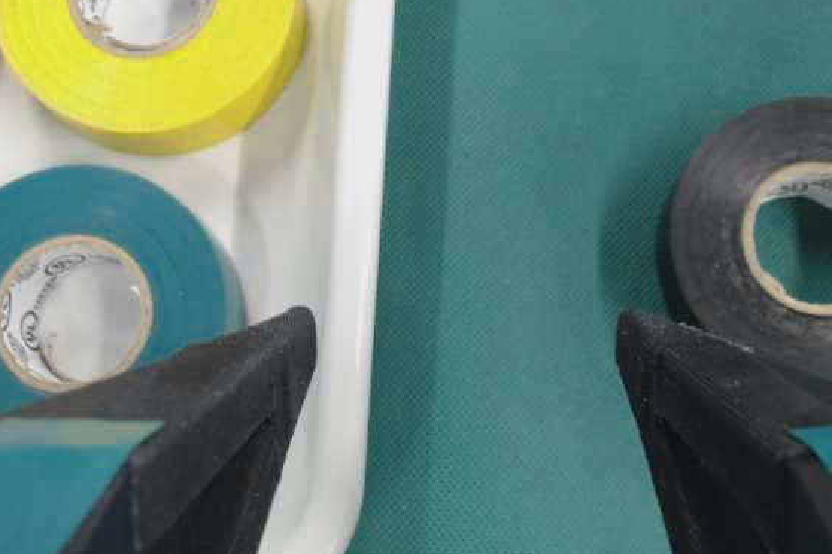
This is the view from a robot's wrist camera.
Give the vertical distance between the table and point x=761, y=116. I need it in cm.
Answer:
Its height is 2 cm.
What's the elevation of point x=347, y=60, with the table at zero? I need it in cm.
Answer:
It's 4 cm up.
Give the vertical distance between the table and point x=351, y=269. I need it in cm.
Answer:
It's 4 cm up.
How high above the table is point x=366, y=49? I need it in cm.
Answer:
Its height is 4 cm.
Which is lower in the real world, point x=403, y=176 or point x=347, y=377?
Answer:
Point x=403, y=176 is lower.
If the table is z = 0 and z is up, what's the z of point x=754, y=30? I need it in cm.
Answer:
It's 0 cm up.
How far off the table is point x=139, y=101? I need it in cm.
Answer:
It's 2 cm up.
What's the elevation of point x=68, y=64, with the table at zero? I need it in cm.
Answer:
It's 2 cm up.
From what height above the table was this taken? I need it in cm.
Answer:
The camera is at 23 cm.
